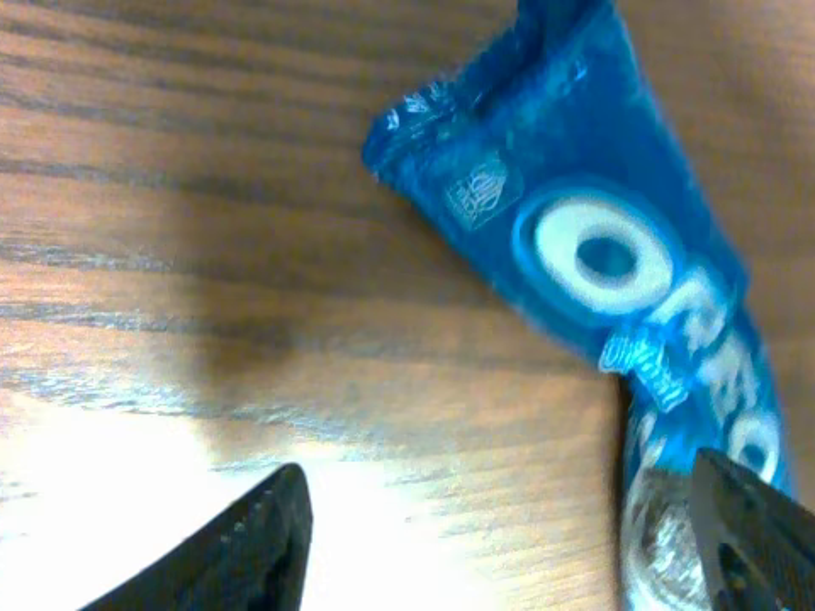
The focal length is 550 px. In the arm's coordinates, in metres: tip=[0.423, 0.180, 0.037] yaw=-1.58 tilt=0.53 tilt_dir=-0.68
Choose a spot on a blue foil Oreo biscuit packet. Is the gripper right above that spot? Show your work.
Blue foil Oreo biscuit packet: pixel (528, 150)
Where the gripper would land: (426, 439)
Offset right in the image ≈ 0.012 m
Offset up in the image ≈ 0.064 m
Image right, in the arm's axes = (cos(yaw), sin(yaw)) = (cos(-1.58), sin(-1.58)) = (-0.009, -1.000)
Image up, in the arm's axes = (-sin(yaw), cos(yaw)) = (1.000, -0.009)
Move = offset right * image right + offset up * image up = 0.012 * (-0.009, -1.000) + 0.064 * (1.000, -0.009) = (0.064, -0.013) m
New position = tip + move = (0.423, 0.180) + (0.064, -0.013) = (0.487, 0.167) m
Distance to move = sqrt(0.064^2 + (-0.013)^2) = 0.065 m
Lined up (within 0.02 m)? 0.065 >= 0.02, so no
